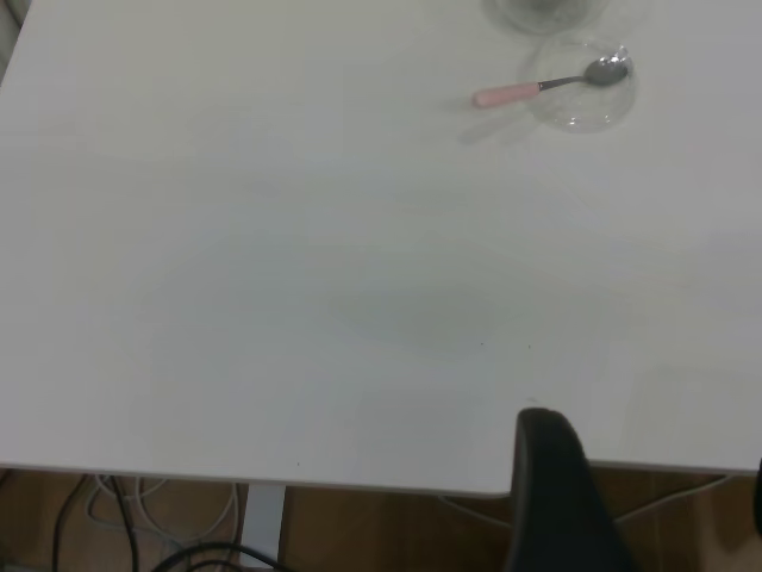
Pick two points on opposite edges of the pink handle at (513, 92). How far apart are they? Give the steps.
Real span ≈ 5.3 cm
Opposite edges: (472, 101), (539, 88)
Apparent span = √((539 − 472)² + (101 − 88)²) = 68 px
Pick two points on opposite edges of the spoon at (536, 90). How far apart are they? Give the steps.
Real span ≈ 12.7 cm
Opposite edges: (476, 107), (629, 65)
Apparent span = √((629 − 476)² + (107 − 65)²) = 159 px
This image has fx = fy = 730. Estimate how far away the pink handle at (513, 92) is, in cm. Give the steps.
Depth = focal length × real span ÷ apparent span = 730 × 5.3 ÷ 68 = 56.9 cm
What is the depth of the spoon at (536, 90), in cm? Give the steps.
Depth = focal length × real span ÷ apparent span = 730 × 12.7 ÷ 159 = 58.3 cm
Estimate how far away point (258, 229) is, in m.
0.520
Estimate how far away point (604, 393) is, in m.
0.472
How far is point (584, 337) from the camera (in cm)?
48.7
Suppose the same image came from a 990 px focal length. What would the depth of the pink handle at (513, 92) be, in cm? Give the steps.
Depth = focal length × real span ÷ apparent span = 990 × 5.3 ÷ 68 = 77.2 cm
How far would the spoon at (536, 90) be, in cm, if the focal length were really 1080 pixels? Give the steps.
Depth = focal length × real span ÷ apparent span = 1080 × 12.7 ÷ 159 = 86.3 cm
